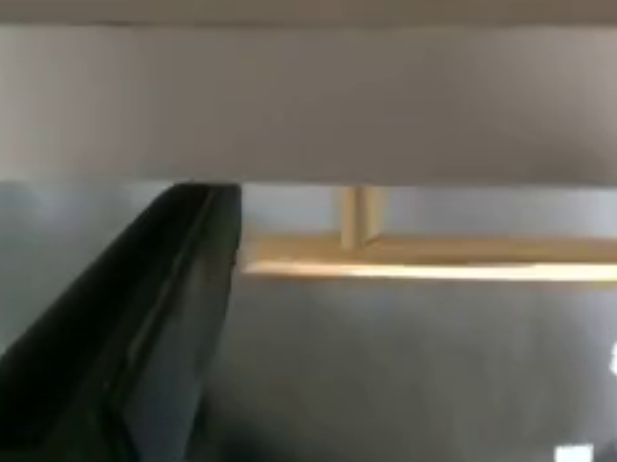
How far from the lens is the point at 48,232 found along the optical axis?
0.750 meters

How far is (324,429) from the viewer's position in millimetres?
745

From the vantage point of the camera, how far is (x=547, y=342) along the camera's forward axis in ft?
2.231

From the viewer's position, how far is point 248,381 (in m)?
0.750

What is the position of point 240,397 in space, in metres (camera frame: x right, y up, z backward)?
(-0.053, -0.141, -0.755)

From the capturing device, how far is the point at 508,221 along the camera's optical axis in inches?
25.73

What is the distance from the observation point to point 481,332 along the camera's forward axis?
2.267 ft

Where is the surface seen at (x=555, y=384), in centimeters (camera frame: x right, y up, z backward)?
(20.5, -12.9, -68.8)

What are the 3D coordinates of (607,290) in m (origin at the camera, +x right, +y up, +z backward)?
(0.241, -0.049, -0.660)

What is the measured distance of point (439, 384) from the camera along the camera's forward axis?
0.711 m

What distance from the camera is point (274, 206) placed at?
0.699 m

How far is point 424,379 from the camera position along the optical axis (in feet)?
2.342
